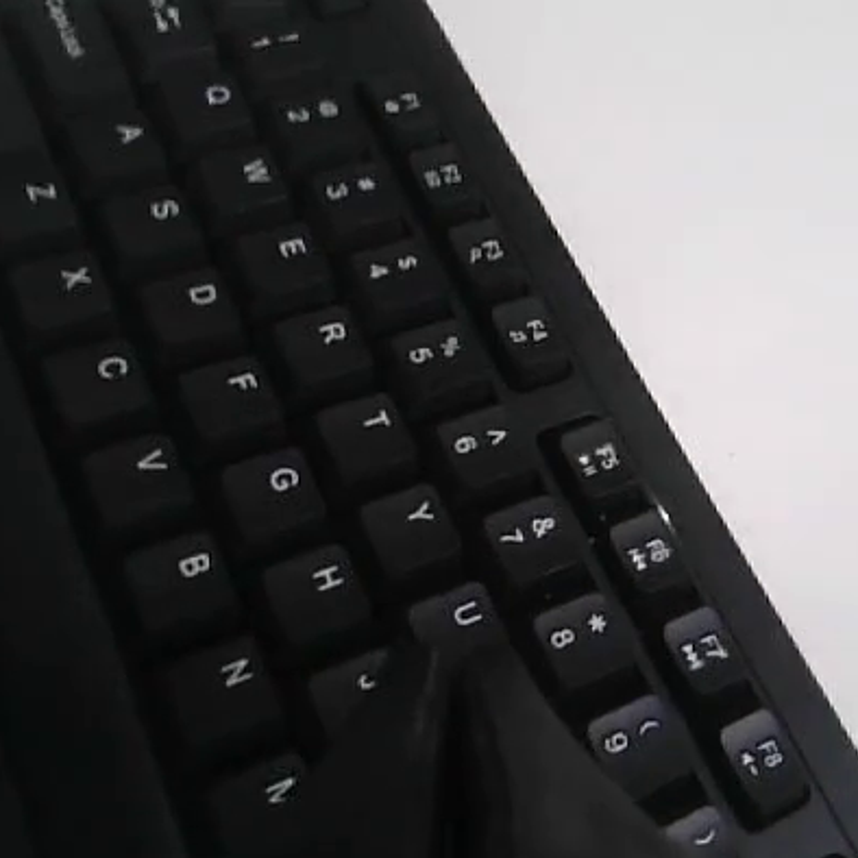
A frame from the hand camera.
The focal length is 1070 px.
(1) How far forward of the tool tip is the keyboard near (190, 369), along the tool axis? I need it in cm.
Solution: Projected onto the approach axis, the distance from the fingertips to the keyboard comes to 8.2 centimetres.
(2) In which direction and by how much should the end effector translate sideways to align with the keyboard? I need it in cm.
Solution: I need to move sideways to line up with the keyboard, and the move is 4.4 centimetres to the left.
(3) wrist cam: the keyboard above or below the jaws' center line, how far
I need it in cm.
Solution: On the wrist cam picture, the keyboard is away from where the fingers aim, vertically, by 2.6 centimetres up.
